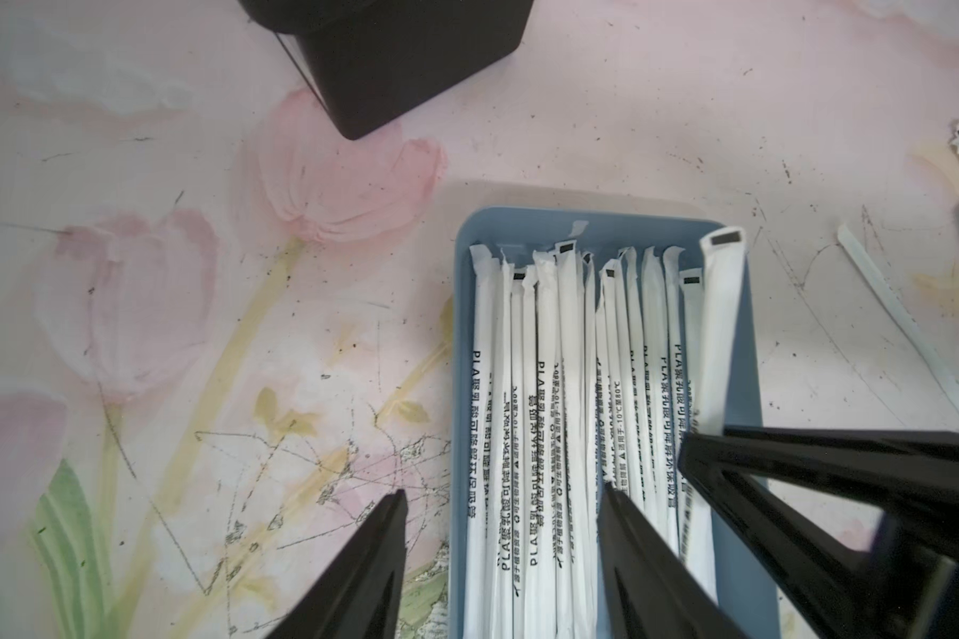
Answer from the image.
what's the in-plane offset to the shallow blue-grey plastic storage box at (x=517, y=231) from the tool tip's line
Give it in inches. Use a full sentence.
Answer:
The lateral and vertical move bringing the gripper in line with the shallow blue-grey plastic storage box at (x=517, y=231) is 0.3 inches right and 1.1 inches up.
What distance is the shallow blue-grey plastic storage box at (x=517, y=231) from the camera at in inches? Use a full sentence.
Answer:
From the lens, the shallow blue-grey plastic storage box at (x=517, y=231) is about 8.9 inches away.
